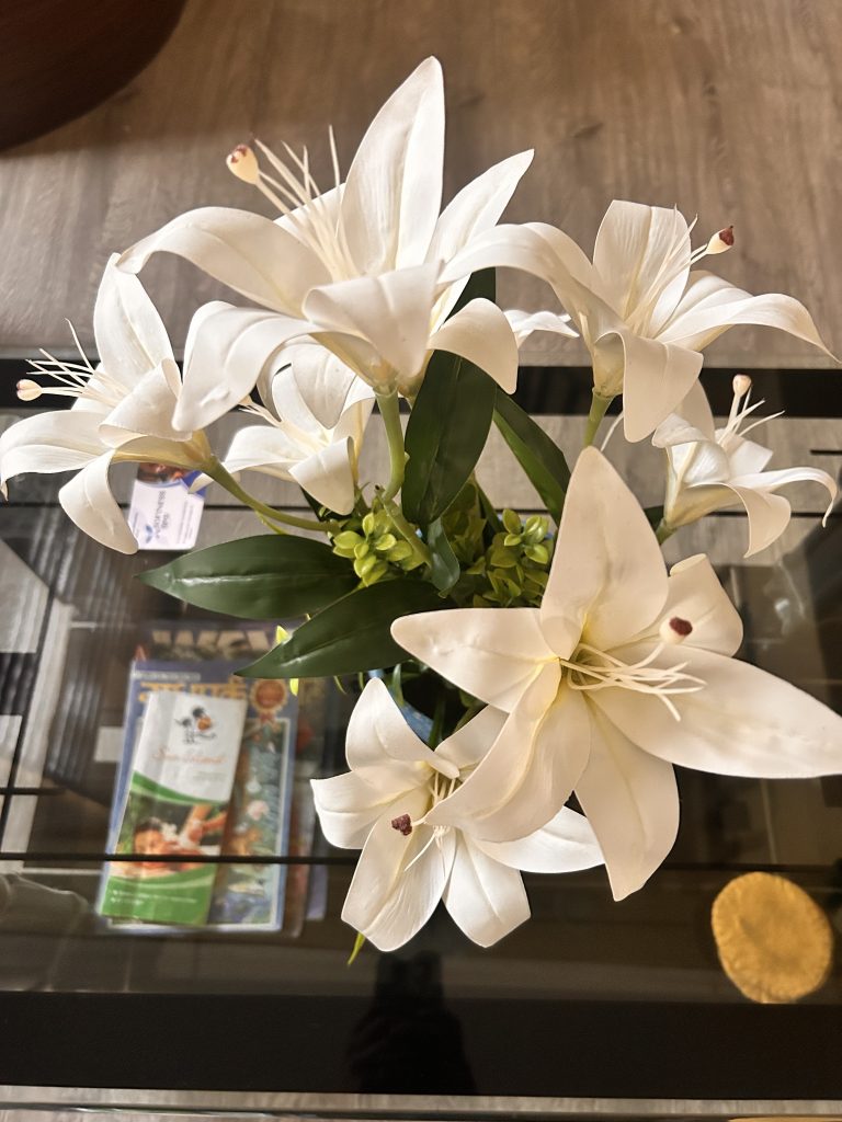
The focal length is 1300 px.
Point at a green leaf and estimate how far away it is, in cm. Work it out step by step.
Position in the image: (448, 424)
Edge pixels: (421, 525), (486, 270)
Size in the image = sqrt((486 - 421)^2 + (525 - 270)^2) = 263 px
Actual size ≈ 13.5 cm
Depth = focal length * actual size / size in the image = 1300 * 13.5 / 263 = 66.7 cm
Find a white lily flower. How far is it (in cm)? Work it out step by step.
Position in the image: (345, 261)
Edge pixels: (188, 365), (527, 167)
Size in the image = sqrt((527 - 188)^2 + (365 - 167)^2) = 393 px
Actual size ≈ 17.5 cm
Depth = focal length * actual size / size in the image = 1300 * 17.5 / 393 = 57.9 cm
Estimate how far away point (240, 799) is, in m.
0.94
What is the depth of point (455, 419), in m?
0.67
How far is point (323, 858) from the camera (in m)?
0.90
